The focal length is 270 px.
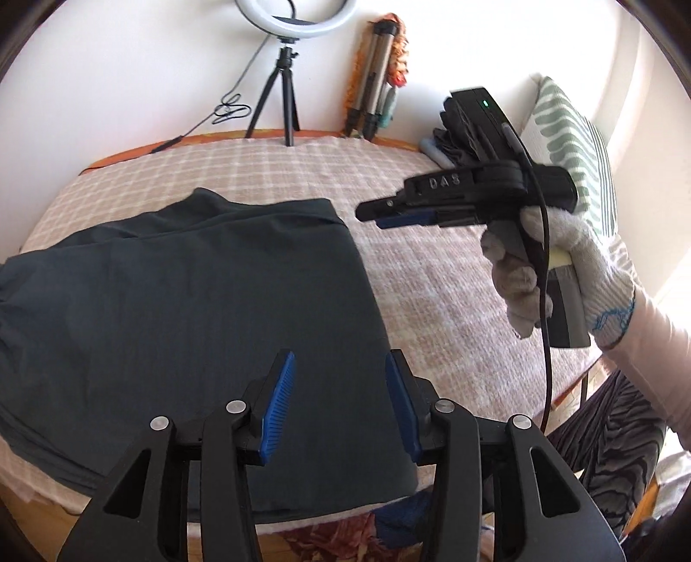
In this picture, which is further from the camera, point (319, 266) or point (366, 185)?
point (366, 185)

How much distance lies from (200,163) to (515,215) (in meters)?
0.426

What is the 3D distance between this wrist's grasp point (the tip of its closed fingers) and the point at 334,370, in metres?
0.049

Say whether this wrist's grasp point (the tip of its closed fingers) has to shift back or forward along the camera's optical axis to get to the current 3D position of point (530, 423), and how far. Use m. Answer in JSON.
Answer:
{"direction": "back", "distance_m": 0.073}

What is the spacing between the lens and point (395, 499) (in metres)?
0.124

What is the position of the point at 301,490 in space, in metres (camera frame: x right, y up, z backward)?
(-0.023, -0.118, -0.120)

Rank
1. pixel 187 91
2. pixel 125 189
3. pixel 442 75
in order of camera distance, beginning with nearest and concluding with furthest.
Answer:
pixel 125 189 < pixel 187 91 < pixel 442 75

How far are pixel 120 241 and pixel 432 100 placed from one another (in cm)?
71.9

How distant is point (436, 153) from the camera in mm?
533

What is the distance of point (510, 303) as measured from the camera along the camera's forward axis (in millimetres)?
177

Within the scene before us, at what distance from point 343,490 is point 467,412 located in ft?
0.348

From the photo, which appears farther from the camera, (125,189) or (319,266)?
(125,189)

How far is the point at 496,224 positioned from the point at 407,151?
1.494 feet

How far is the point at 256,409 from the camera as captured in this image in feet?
0.238

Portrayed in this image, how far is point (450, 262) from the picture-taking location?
291 mm

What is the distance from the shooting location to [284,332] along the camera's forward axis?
18.5 centimetres

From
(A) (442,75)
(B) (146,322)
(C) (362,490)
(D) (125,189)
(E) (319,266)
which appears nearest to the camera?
(C) (362,490)

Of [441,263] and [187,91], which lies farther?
[187,91]

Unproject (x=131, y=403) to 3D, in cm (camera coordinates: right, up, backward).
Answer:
(-13.9, -7.8, -12.3)

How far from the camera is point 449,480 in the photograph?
0.147 ft

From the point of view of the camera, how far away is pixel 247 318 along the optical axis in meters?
0.185

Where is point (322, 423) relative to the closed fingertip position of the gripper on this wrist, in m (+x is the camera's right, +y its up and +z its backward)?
(-0.011, -0.050, -0.019)

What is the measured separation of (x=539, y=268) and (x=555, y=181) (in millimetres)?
65

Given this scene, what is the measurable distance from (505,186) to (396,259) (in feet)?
0.499

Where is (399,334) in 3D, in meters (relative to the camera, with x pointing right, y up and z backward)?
(0.049, -0.039, -0.214)

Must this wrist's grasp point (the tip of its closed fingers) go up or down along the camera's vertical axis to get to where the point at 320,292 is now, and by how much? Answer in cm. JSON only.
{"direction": "up", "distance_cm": 3.1}

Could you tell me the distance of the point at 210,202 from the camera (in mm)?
234
